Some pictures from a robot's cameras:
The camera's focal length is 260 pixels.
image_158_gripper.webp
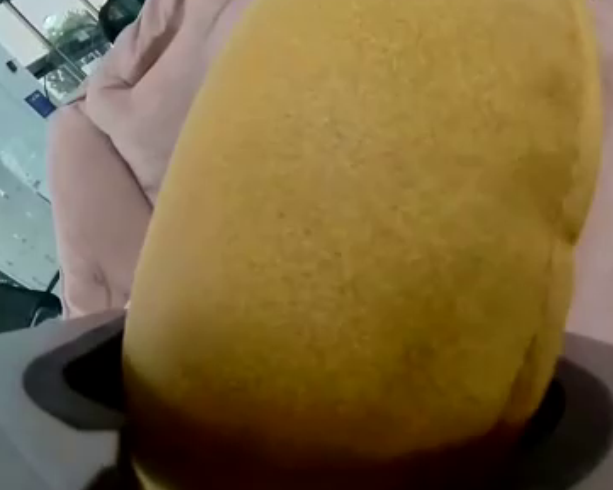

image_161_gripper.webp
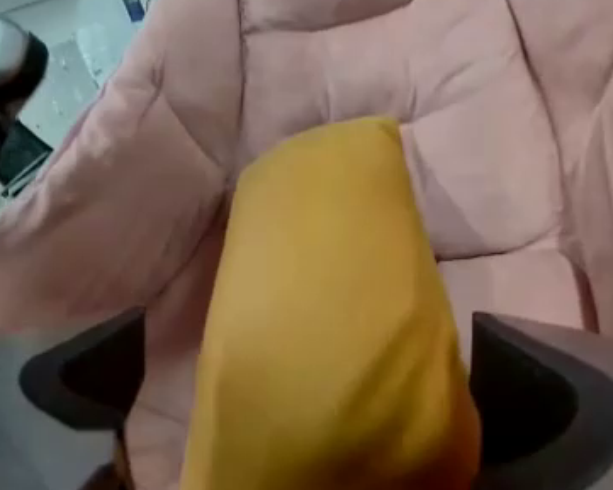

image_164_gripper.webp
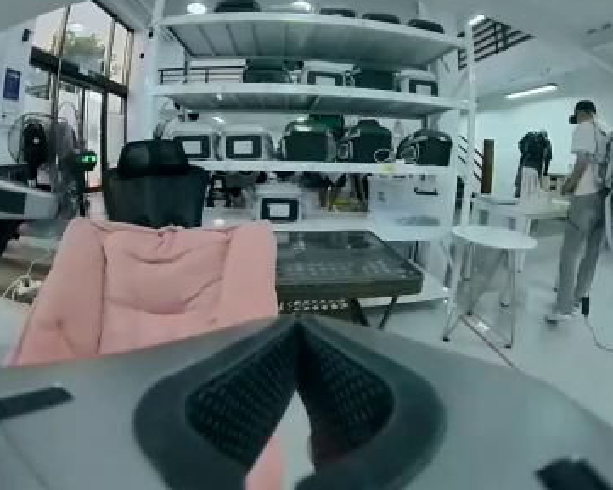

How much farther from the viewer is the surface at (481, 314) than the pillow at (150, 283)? 44.5 in
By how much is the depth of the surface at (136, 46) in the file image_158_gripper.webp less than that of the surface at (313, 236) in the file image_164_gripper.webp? 45.9 in
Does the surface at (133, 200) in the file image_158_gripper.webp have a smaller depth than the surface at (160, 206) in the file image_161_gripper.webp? No
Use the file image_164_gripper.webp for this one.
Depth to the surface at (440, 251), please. 82.5 in
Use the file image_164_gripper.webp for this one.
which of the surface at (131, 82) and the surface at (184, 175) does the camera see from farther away The surface at (131, 82)
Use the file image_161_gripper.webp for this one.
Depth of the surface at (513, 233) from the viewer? 7.0 in
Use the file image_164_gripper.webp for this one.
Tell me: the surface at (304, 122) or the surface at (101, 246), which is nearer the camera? The surface at (101, 246)
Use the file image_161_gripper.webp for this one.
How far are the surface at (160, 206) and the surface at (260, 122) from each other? 6.5 in
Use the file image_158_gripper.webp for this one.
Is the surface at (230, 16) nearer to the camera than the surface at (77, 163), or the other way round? The surface at (230, 16)
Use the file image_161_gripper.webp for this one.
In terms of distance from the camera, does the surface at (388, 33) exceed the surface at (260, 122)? No
